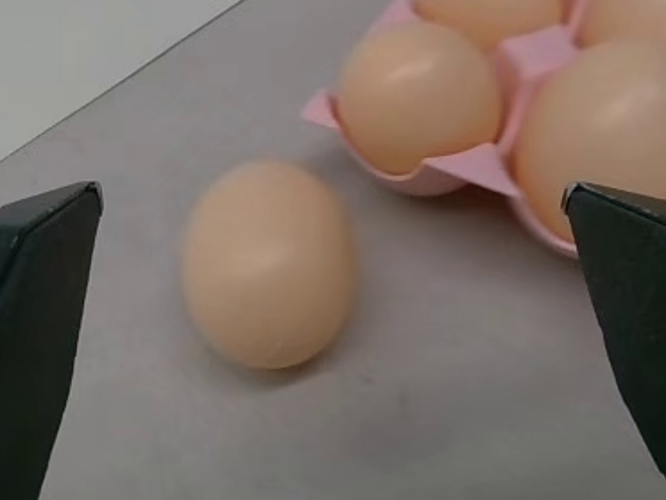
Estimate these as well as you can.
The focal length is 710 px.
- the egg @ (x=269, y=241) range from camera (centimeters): 14.5
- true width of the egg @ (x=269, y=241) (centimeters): 3.8
